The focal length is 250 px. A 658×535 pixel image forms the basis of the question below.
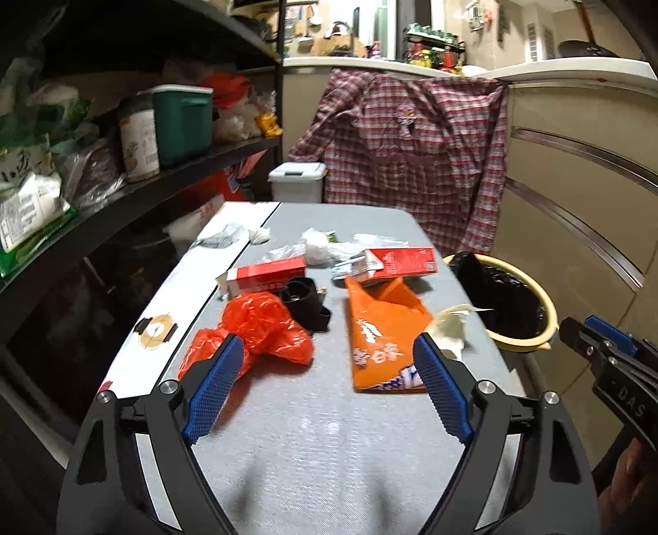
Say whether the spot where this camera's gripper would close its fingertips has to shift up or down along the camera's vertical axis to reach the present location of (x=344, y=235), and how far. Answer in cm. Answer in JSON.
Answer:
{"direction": "up", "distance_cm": 10.1}

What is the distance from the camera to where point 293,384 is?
228mm

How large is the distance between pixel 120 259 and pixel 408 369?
0.56 metres

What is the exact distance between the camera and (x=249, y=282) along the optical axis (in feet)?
1.05

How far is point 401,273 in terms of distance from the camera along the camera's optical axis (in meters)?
0.32

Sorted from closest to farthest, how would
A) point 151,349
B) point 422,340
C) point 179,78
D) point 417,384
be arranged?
point 422,340
point 417,384
point 151,349
point 179,78

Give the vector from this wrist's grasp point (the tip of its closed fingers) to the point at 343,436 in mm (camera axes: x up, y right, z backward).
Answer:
(-109, 12, -53)

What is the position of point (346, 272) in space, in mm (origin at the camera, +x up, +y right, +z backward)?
(-5, 23, -349)

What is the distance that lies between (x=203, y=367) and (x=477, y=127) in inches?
36.66

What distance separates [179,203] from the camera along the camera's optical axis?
523mm

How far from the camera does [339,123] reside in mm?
928

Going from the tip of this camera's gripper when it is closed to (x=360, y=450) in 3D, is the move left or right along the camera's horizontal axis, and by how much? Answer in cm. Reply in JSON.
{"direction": "right", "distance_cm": 2.6}

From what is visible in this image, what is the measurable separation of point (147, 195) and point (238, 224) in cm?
24.5

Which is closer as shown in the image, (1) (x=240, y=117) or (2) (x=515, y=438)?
(2) (x=515, y=438)

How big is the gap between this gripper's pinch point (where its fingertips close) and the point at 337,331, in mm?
165

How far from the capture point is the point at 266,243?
0.47m

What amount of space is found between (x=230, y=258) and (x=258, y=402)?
0.27 m

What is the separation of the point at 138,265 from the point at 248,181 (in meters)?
0.68

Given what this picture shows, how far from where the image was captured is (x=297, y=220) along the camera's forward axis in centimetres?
56.1

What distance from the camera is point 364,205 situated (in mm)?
1151

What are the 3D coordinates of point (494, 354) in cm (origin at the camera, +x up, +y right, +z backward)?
(-10.6, 20.3, -25.1)

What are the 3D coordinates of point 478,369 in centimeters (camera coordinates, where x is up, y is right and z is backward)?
(-11.5, 16.9, -23.6)

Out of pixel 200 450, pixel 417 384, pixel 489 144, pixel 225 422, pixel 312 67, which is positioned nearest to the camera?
pixel 200 450

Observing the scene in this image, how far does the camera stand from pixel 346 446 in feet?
0.57

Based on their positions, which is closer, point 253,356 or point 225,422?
point 225,422

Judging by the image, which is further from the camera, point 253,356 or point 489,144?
point 489,144

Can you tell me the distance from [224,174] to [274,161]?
0.39 meters
